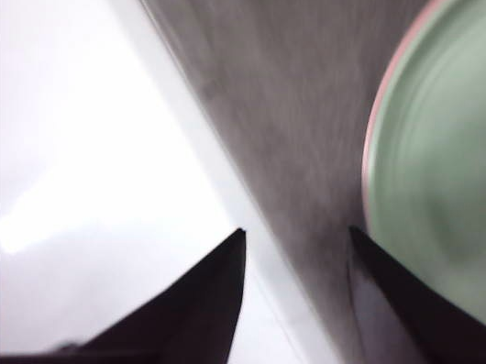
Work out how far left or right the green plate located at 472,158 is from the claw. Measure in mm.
Right by 86 mm.

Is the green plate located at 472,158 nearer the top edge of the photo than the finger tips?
Yes.

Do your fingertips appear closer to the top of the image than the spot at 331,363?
Yes.

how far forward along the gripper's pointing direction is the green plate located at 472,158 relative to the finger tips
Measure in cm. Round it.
Approximately 8 cm.

